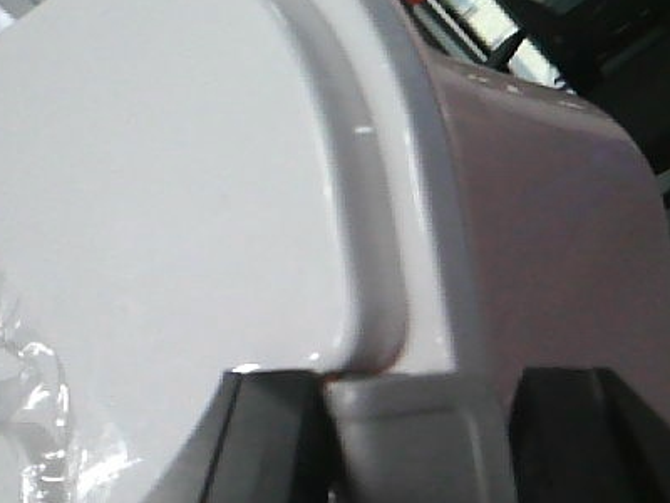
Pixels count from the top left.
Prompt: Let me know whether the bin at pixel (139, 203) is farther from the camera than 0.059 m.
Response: Yes

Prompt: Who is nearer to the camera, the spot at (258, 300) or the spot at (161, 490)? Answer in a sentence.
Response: Of the spot at (258, 300) and the spot at (161, 490), the camera is closer to the spot at (161, 490).

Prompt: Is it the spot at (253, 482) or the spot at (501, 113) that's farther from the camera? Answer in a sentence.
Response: When the spot at (253, 482) and the spot at (501, 113) are compared by camera distance, the farther is the spot at (501, 113).

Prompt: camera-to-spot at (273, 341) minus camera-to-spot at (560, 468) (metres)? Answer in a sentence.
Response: The offset in depth of the spot at (273, 341) relative to the spot at (560, 468) is 0.024 m.

